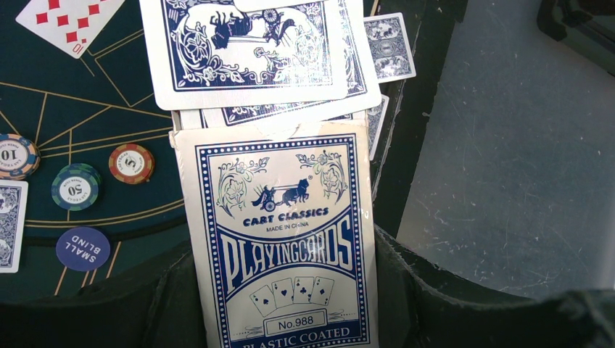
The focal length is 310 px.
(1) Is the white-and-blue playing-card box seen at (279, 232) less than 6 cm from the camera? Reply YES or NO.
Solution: NO
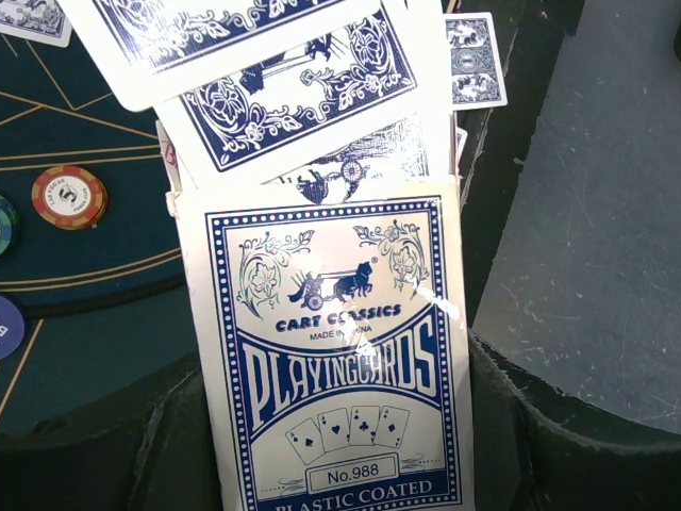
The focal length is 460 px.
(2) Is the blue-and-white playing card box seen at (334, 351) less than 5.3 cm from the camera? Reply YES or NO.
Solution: NO
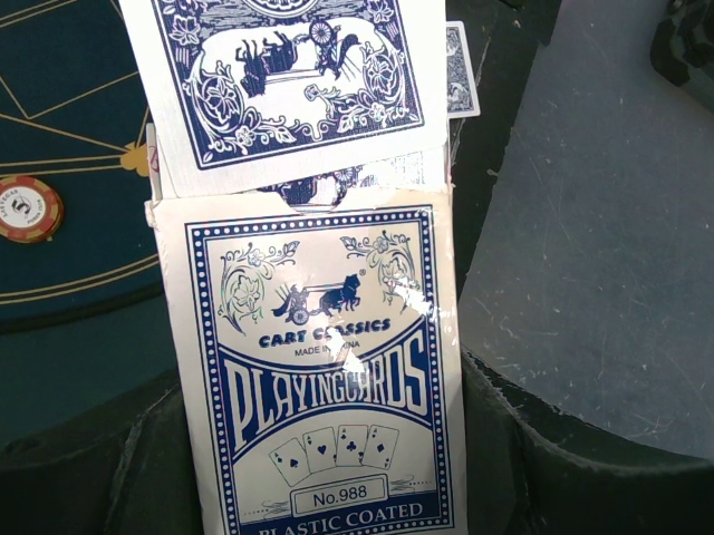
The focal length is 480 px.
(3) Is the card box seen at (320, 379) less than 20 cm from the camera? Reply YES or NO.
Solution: YES
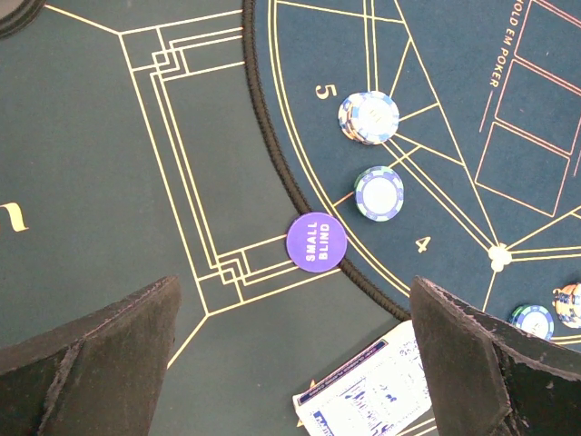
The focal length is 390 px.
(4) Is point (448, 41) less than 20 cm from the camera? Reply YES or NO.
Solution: NO
